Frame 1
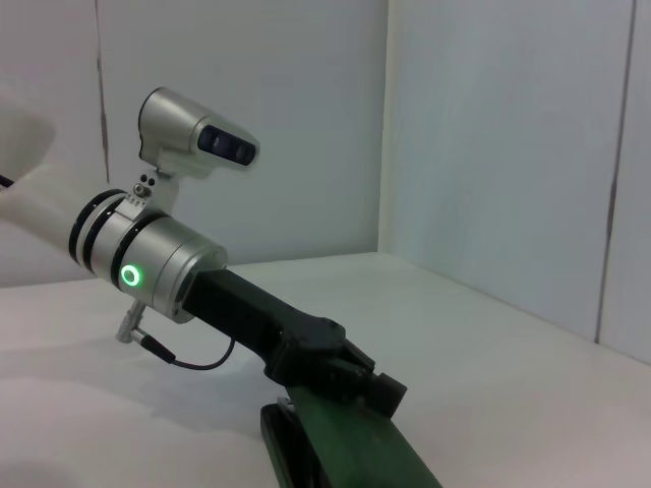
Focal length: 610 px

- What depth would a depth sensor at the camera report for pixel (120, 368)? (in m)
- 0.525 m
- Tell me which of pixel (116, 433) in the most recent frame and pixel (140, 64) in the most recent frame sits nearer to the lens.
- pixel (116, 433) in the most recent frame
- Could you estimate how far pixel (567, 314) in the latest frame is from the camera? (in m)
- 0.632 m
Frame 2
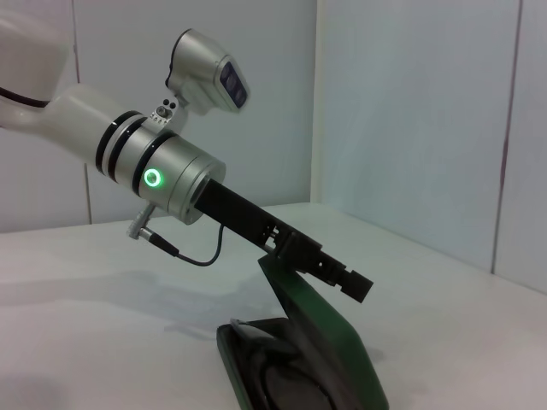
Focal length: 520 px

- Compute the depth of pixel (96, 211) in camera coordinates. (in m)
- 0.778 m
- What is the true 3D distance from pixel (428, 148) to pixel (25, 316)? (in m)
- 0.503 m
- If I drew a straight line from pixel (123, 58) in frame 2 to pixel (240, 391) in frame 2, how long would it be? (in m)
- 0.532 m
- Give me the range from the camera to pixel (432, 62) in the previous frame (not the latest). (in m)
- 0.766 m
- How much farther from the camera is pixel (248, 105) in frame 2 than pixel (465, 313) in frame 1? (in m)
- 0.158 m
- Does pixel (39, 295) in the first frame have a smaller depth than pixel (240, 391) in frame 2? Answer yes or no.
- no
